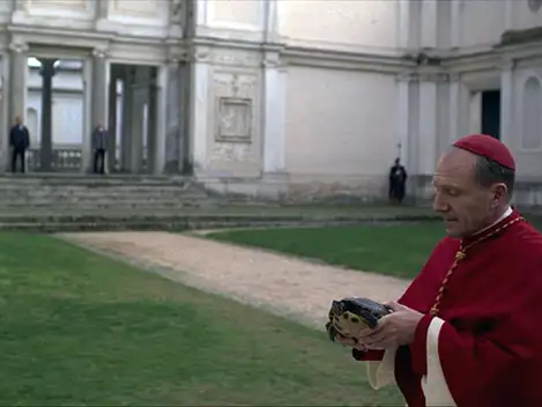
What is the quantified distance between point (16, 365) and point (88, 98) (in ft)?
69.7

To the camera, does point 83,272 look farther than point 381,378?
Yes

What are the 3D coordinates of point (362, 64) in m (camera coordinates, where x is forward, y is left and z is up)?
(30.26, -2.94, 4.48)

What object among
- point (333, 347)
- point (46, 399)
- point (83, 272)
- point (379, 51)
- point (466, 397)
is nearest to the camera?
point (466, 397)

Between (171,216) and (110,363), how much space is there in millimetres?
14109

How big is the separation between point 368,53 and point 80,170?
10275 millimetres

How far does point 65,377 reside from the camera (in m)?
6.42

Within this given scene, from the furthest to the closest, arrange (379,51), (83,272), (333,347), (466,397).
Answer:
(379,51) > (83,272) > (333,347) > (466,397)

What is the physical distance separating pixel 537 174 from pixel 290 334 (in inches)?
771

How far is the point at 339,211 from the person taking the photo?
1015 inches

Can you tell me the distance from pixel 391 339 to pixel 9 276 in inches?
369

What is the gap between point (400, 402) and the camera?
6268mm

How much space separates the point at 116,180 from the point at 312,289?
14.7m

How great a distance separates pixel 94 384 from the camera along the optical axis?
20.6 feet

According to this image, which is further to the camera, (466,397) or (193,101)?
(193,101)

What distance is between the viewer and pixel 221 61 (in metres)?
27.6

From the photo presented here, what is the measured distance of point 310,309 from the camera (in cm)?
1003

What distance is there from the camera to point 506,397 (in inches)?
95.5

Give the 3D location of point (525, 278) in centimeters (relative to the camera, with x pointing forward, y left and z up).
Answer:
(245, -66, -19)

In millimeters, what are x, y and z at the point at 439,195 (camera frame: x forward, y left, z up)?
(2604, -468, 21)

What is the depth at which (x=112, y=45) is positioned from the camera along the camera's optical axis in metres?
26.8

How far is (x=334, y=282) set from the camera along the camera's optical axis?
12.2 meters

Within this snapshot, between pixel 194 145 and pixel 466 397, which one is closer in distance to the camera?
pixel 466 397
